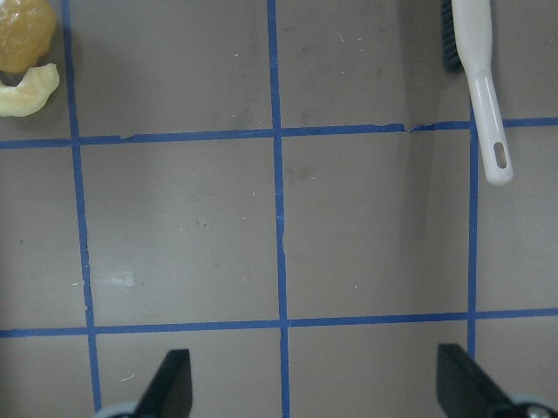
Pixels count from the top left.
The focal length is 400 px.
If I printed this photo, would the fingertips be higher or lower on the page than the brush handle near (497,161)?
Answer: lower
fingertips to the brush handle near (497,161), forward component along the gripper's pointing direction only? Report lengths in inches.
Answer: 10.3 in
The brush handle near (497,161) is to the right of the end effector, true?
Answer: yes
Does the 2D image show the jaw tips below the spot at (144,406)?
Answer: no
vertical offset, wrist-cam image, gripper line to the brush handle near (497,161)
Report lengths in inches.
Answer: 3.2 in up
